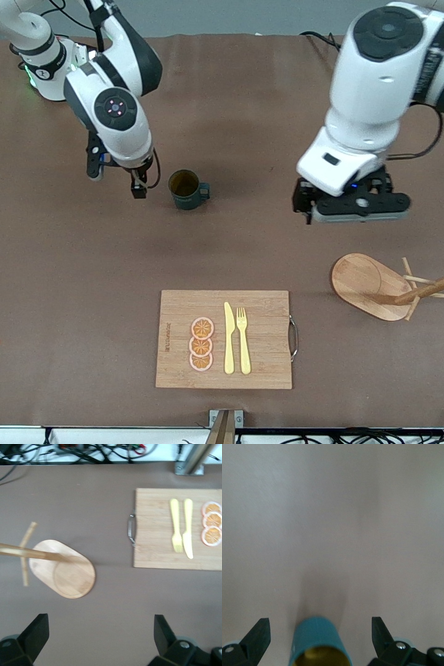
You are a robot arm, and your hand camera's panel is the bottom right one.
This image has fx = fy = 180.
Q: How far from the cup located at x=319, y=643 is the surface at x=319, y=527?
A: Roughly 0.177 m.
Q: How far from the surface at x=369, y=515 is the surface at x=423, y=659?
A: Roughly 0.252 m.
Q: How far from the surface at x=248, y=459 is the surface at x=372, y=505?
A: Roughly 0.218 m.
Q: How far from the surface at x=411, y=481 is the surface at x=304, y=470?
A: Roughly 0.194 m.
